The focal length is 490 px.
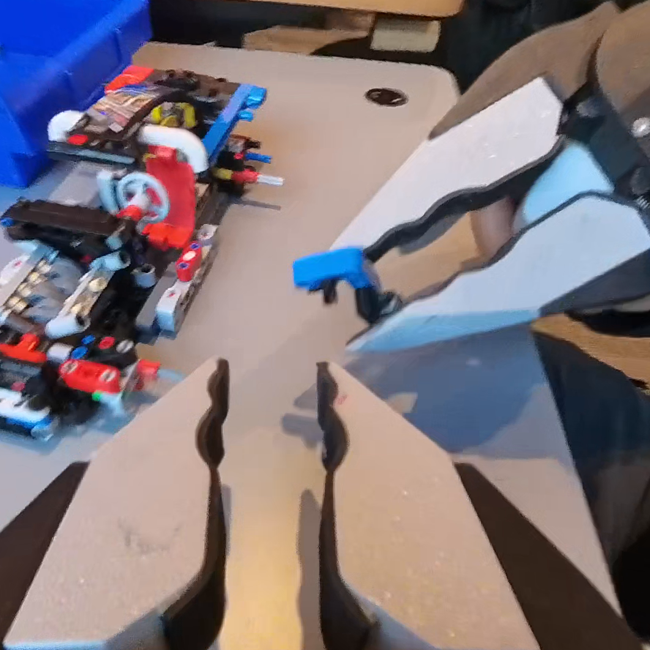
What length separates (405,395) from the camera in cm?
22.9

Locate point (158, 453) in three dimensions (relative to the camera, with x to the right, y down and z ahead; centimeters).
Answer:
(-3.3, 2.6, 9.0)

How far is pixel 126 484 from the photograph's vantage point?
8.1 centimetres

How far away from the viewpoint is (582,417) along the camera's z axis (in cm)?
34.5

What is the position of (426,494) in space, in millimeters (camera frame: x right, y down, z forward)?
(17, 31, 85)

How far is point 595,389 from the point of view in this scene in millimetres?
359

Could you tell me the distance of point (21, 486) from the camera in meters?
0.170

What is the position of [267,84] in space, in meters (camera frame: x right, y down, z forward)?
(-0.053, -0.192, 0.457)

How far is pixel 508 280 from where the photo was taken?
0.173m

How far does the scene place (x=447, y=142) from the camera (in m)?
0.186

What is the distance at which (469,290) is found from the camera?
0.566ft

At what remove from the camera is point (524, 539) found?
7.7 cm
